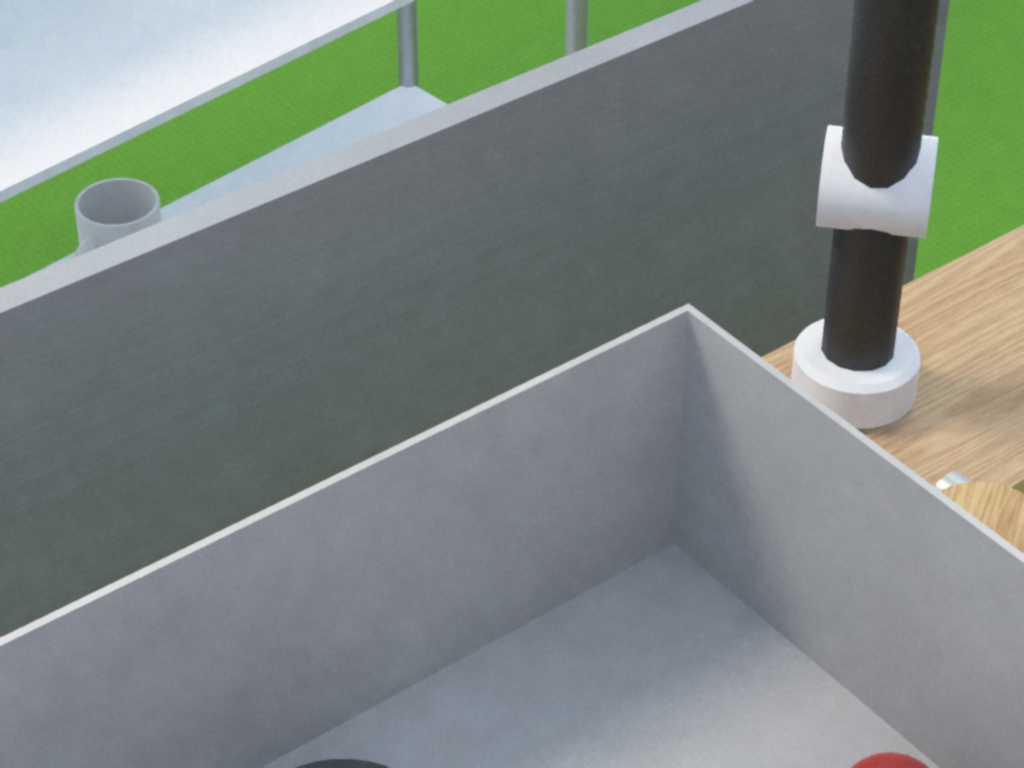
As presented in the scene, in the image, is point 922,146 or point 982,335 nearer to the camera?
point 922,146

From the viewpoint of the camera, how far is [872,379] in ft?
4.928

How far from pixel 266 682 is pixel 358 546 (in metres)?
0.084

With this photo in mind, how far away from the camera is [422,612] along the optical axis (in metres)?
1.322

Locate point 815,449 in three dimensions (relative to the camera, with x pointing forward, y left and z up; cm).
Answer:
(128.4, -15.4, -3.3)

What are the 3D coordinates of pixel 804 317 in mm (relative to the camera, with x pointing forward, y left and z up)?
(1852, -214, 49)

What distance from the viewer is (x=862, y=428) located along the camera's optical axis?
151.5cm

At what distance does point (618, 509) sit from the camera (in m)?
1.384

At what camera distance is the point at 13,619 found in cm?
150.5

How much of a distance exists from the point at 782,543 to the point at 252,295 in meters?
0.356

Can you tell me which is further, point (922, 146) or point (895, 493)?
point (922, 146)

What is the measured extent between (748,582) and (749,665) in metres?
0.049

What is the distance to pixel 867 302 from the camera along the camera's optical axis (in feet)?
4.839

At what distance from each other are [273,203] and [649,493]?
0.277m

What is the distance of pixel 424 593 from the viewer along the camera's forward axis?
1.314 meters

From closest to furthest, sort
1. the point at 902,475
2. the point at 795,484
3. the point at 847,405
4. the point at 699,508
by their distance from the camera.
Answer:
the point at 902,475 → the point at 795,484 → the point at 699,508 → the point at 847,405

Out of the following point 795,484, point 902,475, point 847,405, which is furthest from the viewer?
point 847,405

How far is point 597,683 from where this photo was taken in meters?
1.351

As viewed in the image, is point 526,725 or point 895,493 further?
point 526,725

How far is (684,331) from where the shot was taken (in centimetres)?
133.7

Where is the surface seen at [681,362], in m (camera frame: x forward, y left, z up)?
(1.350, -0.090, 0.011)

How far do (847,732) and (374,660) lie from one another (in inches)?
9.83
